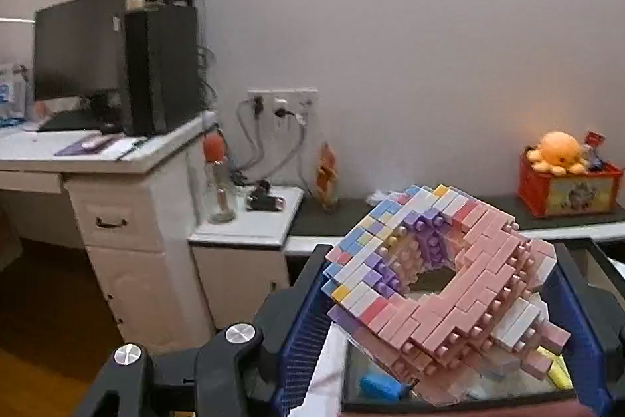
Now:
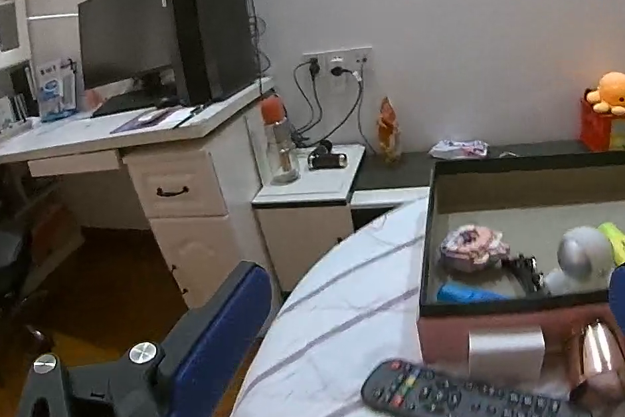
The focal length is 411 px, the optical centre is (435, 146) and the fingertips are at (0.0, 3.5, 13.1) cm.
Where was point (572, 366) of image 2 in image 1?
out of view
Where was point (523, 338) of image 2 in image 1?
out of view
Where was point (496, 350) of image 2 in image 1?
out of view
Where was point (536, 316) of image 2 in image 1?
[450, 416]
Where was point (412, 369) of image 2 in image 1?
out of view
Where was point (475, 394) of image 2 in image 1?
out of view
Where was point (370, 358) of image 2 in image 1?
out of view
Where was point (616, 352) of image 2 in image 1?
out of view
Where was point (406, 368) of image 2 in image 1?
out of view
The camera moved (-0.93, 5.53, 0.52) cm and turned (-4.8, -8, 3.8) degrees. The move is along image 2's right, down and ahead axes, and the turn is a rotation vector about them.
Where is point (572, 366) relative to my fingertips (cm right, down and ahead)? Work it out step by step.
Match in image 1: out of view, so can't triangulate
Depth by eye ≈ 22.2 cm
Right of the camera ≈ 8.7 cm
Down from the camera ≈ 14.0 cm
From the fingertips = (right, down, depth) - fingertips = (8.7, 14.0, 22.2) - (0.0, 3.5, 13.1) = (8.7, 10.5, 9.1) cm
Would the fingertips close on that exact spot? no
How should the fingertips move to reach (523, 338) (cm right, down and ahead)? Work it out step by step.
Match in image 1: out of view, so can't triangulate
Depth by eye ≈ 23.9 cm
Right of the camera ≈ 5.7 cm
Down from the camera ≈ 12.3 cm
From the fingertips = (right, down, depth) - fingertips = (5.7, 12.3, 23.9) - (0.0, 3.5, 13.1) = (5.7, 8.8, 10.8) cm
Would the fingertips close on that exact spot? no
